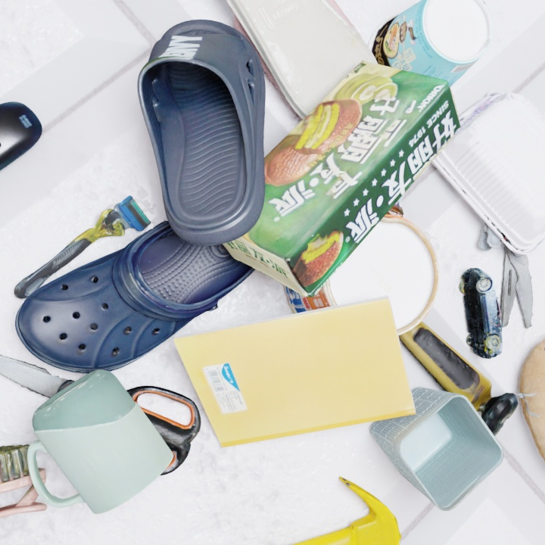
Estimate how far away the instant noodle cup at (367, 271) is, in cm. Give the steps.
Endpoints: (293, 312), (413, 222)
Actual size ≈ 15.4 cm
Size in pixels = √((413 − 293)² + (312 − 222)²) = 150 px
Focal length ≈ 690 px
Distance from the camera = focal length × actual size ÷ size in pixels = 690 × 15.4 ÷ 150 = 70.8 cm
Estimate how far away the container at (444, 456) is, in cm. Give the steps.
Endpoints: (412, 389), (487, 477)
Actual size ≈ 12.2 cm
Size in pixels = √((487 − 412)² + (477 − 389)²) = 116 px
Distance from the camera = focal length × actual size ÷ size in pixels = 690 × 12.2 ÷ 116 = 72.6 cm
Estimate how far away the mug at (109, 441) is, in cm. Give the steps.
Endpoints: (36, 490), (144, 413)
Actual size ≈ 12.0 cm
Size in pixels = √((144 − 36)² + (490 − 413)²) = 133 px
Distance from the camera = focal length × actual size ÷ size in pixels = 690 × 12.0 ÷ 133 = 62.3 cm
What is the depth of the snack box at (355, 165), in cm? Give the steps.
Endpoints: (426, 75), (253, 268)
Actual size ≈ 24.6 cm
Size in pixels = √((426 − 253)² + (268 − 75)²) = 259 px
Distance from the camera = focal length × actual size ÷ size in pixels = 690 × 24.6 ÷ 259 = 65.5 cm
